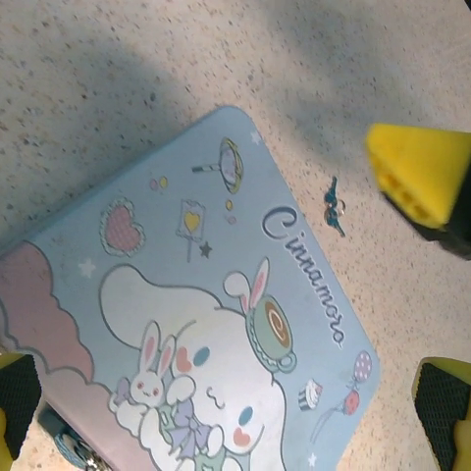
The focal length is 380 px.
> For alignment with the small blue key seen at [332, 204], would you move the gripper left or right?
Right, no doubt.
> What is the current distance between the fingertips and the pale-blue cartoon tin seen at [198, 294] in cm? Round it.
Around 6 centimeters to the pale-blue cartoon tin seen at [198, 294].
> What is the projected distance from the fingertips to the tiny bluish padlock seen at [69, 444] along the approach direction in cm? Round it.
4 centimeters or so.
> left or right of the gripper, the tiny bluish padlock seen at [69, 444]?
Pretty sure it's left.
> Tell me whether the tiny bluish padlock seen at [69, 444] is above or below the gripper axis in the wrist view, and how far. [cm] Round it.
Target offset 9 centimeters down.
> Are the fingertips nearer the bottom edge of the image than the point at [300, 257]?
Yes.
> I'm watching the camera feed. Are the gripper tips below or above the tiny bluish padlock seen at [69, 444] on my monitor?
In the photo, the gripper tips are above the tiny bluish padlock seen at [69, 444].
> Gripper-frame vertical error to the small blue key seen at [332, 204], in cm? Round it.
The gripper's vertical error to the small blue key seen at [332, 204], expressed in its own frame, is 5 centimeters down.
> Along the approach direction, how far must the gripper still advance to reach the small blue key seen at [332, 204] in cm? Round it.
Something like 23 centimeters.
